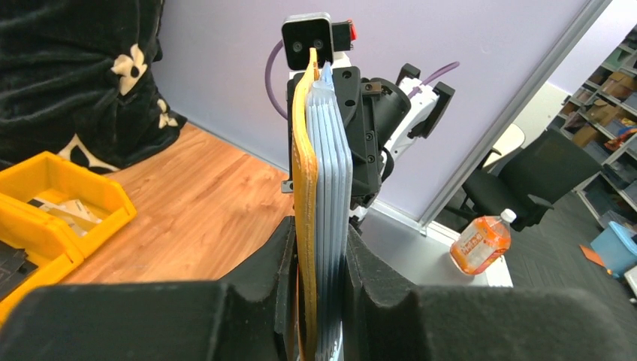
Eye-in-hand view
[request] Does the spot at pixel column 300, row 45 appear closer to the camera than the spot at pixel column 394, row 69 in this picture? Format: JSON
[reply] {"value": true}
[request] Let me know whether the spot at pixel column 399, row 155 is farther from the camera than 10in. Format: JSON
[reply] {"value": true}
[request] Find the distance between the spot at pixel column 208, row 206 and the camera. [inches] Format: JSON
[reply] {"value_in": 28.1}
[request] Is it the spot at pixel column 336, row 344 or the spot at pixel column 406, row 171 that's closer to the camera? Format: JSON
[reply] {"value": "spot at pixel column 336, row 344"}
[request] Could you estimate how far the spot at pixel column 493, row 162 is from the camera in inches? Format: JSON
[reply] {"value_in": 105.0}
